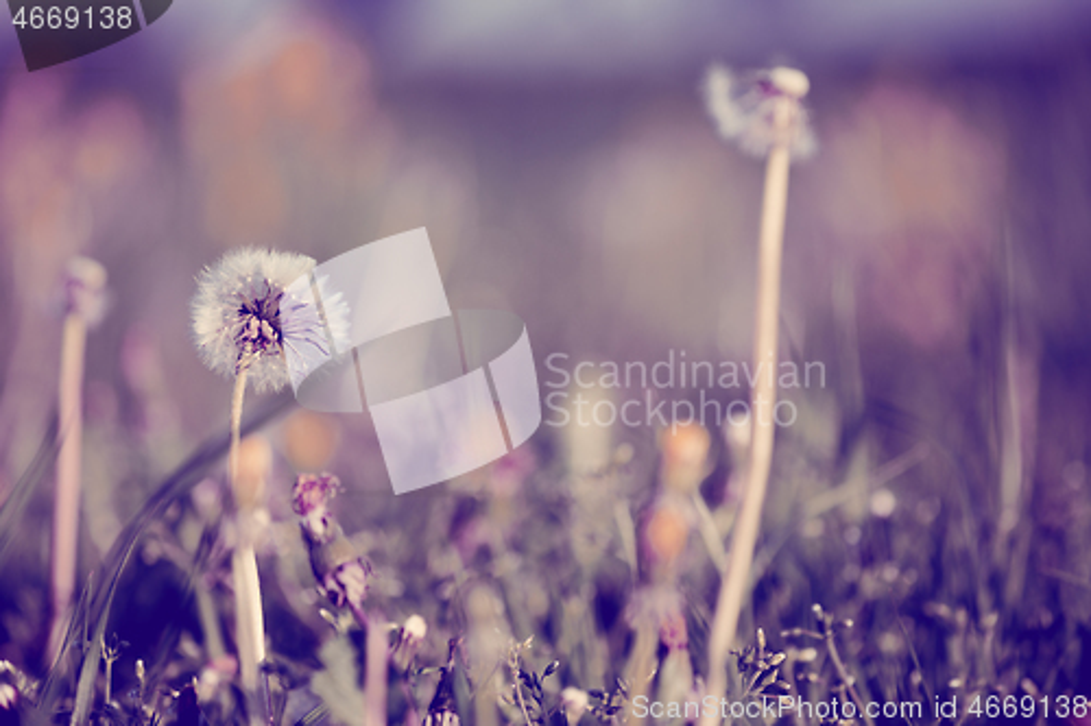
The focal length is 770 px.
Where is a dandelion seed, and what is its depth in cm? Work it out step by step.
Location: (267, 319)
Endpoints: (195, 299), (348, 339)
Size in pixels = √((348 - 195)² + (339 - 299)²) = 158 px
Real size ≈ 4.5 cm
Depth = focal length × real size / size in pixels = 770 × 4.5 / 158 = 21.9 cm
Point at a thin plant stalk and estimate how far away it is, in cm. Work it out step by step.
Location: (760, 408)
Endpoints: (712, 722), (790, 99)
Size in pixels = √((790 - 712)² + (722 - 99)²) = 628 px
Real size ≈ 18.9 cm
Depth = focal length × real size / size in pixels = 770 × 18.9 / 628 = 23.2 cm
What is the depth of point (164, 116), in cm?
31.6
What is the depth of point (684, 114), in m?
0.321
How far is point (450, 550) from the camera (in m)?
0.319
